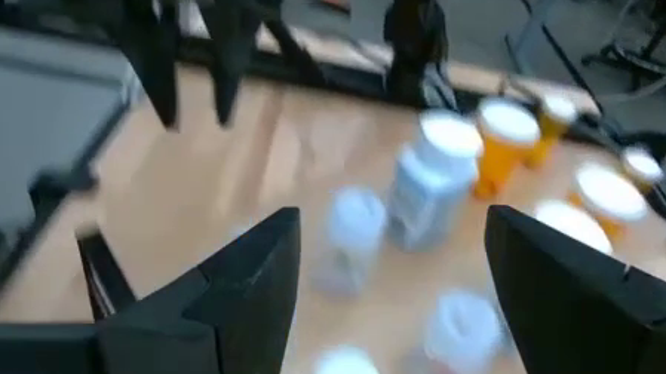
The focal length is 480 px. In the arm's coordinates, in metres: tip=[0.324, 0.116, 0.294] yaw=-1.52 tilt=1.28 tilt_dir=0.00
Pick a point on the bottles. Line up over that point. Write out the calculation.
Bottles: pixel (433, 175)
Spot straight below the gripper: below the image
Offset right in the image ≈ 0.061 m
Offset up in the image ≈ 0.141 m
Image right, in the arm's axes = (cos(yaw), sin(yaw)) = (cos(-1.52), sin(-1.52)) = (0.051, -0.999)
Image up, in the arm's axes = (-sin(yaw), cos(yaw)) = (0.999, 0.051)
Move = offset right × image right + offset up × image up = 0.061 × (0.051, -0.999) + 0.141 × (0.999, 0.051) = (0.144, -0.054) m
Goal = tip + move = (0.324, 0.116) + (0.144, -0.054) = (0.468, 0.062) m
Length of the move = √(0.144² + (-0.054)²) = 0.154 m
Lined up before moving (within 0.02 m)? 0.154 ≥ 0.02, so no
